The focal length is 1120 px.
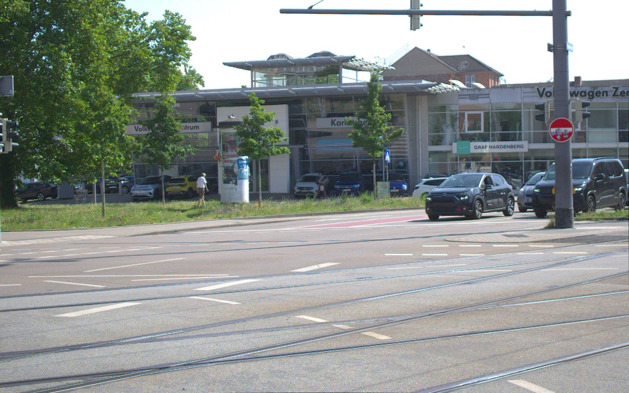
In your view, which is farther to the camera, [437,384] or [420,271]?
[420,271]

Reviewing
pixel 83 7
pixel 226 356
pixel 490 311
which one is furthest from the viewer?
pixel 83 7

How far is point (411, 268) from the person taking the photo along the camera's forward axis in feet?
59.3

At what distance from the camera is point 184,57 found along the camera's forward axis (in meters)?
56.2

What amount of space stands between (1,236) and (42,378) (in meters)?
22.6

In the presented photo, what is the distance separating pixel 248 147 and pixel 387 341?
4352cm

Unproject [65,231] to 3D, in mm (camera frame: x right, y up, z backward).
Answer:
(-7221, -1117, -32773)

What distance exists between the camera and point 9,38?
50.8 meters

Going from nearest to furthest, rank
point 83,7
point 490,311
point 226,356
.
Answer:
point 226,356, point 490,311, point 83,7

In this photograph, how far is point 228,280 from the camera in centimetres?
1651

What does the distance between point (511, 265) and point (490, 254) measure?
99.6 inches

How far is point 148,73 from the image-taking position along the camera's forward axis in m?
54.2

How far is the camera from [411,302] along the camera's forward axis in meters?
13.4

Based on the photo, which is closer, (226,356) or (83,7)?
(226,356)

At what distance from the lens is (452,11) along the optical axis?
1153 inches

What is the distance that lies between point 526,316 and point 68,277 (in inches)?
311

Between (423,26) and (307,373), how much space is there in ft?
72.7

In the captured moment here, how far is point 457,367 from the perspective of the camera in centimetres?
886

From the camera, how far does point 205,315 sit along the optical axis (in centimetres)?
1255

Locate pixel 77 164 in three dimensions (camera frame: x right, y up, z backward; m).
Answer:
(-11.83, 1.42, -56.49)

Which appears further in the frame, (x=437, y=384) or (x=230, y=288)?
(x=230, y=288)

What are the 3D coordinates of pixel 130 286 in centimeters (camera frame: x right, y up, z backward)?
(-257, -131, -1585)

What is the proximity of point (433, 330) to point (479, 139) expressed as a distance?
66809 mm
